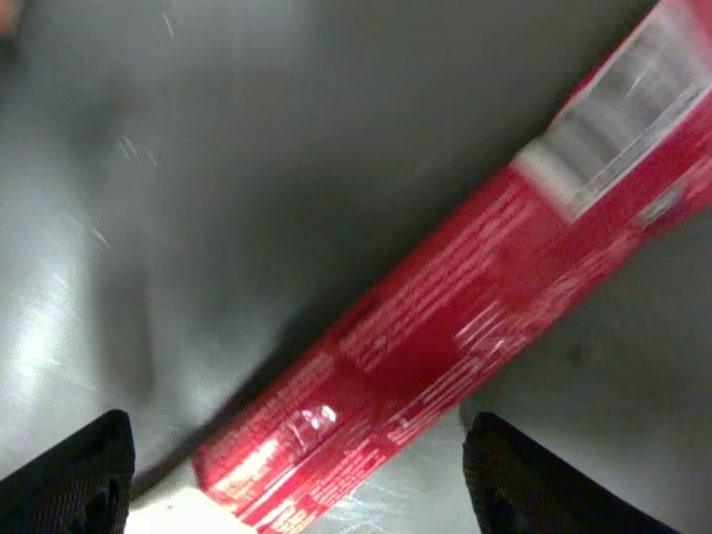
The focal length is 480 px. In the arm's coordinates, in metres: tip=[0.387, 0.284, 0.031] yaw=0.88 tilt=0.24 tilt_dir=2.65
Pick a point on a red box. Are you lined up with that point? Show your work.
Red box: pixel (456, 297)
Where the gripper would land: (291, 435)
Error right in the picture ≈ 0.030 m
Error up in the picture ≈ 0.030 m
Picture right, in the arm's axes = (cos(yaw), sin(yaw)) = (cos(0.88), sin(0.88)) = (0.637, 0.771)
Picture up, in the arm's axes = (-sin(yaw), cos(yaw)) = (-0.771, 0.637)
Move = error right × picture right + error up × picture up = 0.030 × (0.637, 0.771) + 0.030 × (-0.771, 0.637) = (-0.004, 0.042) m
Goal = tip + move = (0.387, 0.284) + (-0.004, 0.042) = (0.383, 0.326) m
Length of the move = √((-0.004)² + 0.042²) = 0.042 m
Lined up (within 0.02 m)? 0.042 ≥ 0.02, so no
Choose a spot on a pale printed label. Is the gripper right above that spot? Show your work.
Pale printed label: pixel (628, 91)
Where the gripper would land: (291, 435)
Error right in the picture ≈ 0.056 m
Error up in the picture ≈ 0.066 m
Picture right, in the arm's axes = (cos(yaw), sin(yaw)) = (cos(0.88), sin(0.88)) = (0.637, 0.771)
Picture up, in the arm's axes = (-sin(yaw), cos(yaw)) = (-0.771, 0.637)
Move = error right × picture right + error up × picture up = 0.056 × (0.637, 0.771) + 0.066 × (-0.771, 0.637) = (-0.015, 0.085) m
Goal = tip + move = (0.387, 0.284) + (-0.015, 0.085) = (0.372, 0.369) m
Length of the move = √((-0.015)² + 0.085²) = 0.086 m
Lined up (within 0.02 m)? 0.086 ≥ 0.02, so no
